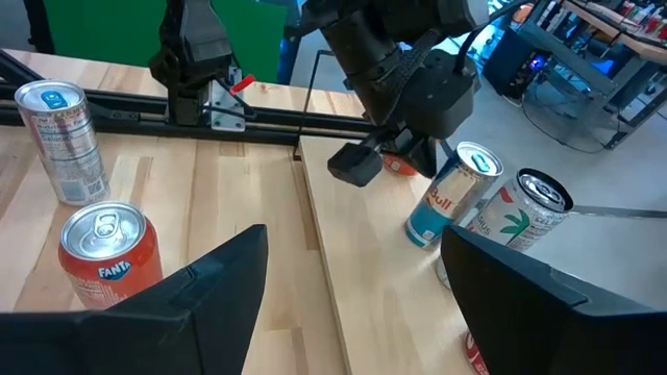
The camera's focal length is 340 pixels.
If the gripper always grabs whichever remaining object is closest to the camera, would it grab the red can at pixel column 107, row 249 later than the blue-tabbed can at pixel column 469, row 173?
no
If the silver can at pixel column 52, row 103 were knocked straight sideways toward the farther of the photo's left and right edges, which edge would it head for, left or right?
right
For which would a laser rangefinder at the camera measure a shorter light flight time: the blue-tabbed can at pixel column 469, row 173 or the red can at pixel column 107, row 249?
the red can
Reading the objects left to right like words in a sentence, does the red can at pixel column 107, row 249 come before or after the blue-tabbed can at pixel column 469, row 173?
before
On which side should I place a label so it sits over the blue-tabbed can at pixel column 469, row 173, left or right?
right
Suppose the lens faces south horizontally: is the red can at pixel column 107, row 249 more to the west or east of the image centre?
east
